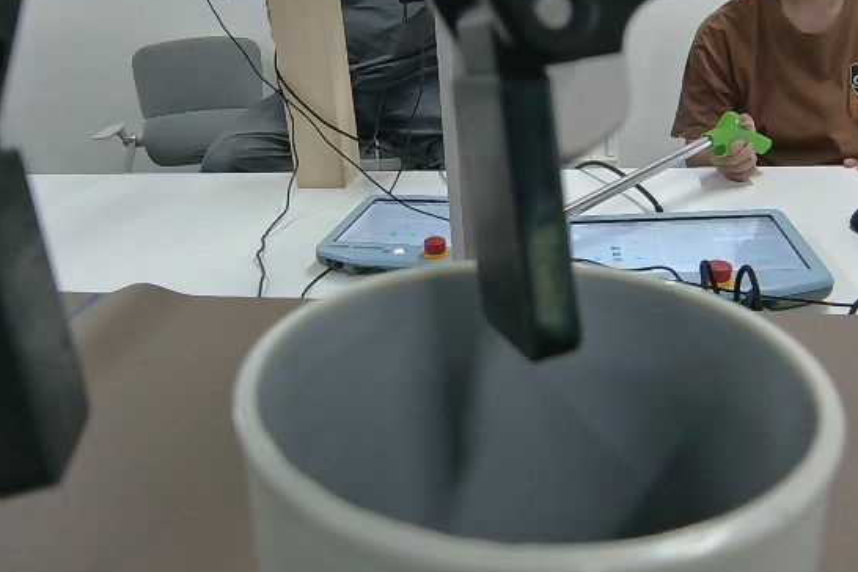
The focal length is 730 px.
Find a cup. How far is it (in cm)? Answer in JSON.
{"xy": [667, 450], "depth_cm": 13.6}
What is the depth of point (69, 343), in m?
0.097
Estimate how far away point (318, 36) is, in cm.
121.8
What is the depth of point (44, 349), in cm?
9.0
